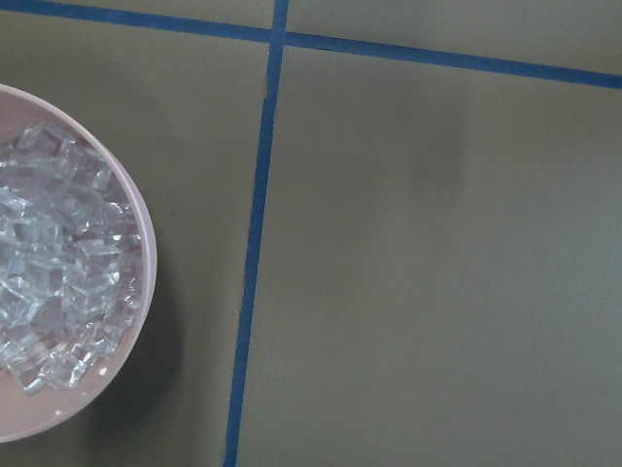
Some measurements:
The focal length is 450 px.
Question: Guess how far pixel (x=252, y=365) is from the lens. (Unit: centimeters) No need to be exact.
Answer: approximately 35 cm

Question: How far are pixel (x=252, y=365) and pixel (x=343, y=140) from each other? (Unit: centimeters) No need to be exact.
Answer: approximately 19 cm

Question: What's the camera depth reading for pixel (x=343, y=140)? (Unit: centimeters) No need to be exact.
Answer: approximately 34 cm

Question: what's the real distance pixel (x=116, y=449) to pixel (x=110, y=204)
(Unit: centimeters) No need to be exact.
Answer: approximately 20 cm

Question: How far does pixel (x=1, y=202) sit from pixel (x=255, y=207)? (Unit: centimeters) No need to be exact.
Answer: approximately 16 cm

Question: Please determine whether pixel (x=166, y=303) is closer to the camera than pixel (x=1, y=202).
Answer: no

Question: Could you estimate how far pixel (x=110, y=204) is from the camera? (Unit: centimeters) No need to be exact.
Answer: approximately 28 cm

